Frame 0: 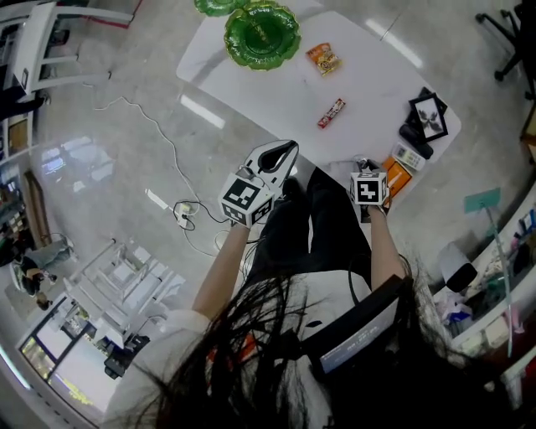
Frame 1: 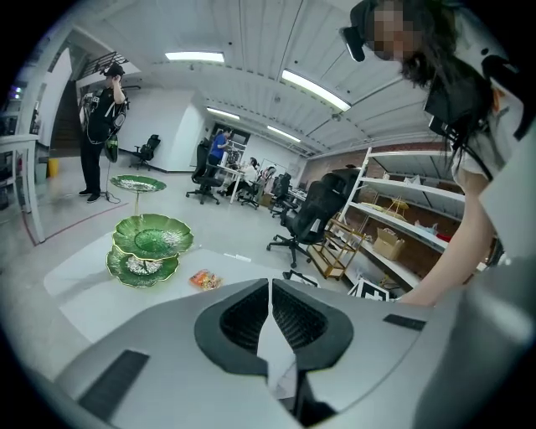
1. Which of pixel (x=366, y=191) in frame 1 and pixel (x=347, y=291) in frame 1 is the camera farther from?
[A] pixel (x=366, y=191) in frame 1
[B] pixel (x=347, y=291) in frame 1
A
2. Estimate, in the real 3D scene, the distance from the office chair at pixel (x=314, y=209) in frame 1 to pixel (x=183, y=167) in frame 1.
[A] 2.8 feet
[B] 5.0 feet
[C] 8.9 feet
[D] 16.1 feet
D
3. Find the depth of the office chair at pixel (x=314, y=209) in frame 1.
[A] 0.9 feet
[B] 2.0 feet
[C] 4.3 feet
C
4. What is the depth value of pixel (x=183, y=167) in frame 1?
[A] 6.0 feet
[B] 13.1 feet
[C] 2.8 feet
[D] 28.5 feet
B
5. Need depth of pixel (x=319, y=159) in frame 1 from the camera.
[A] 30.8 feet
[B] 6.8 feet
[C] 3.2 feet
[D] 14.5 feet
D
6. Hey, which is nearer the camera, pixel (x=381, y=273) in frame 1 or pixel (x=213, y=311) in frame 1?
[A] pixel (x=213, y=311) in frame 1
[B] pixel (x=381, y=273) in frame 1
A
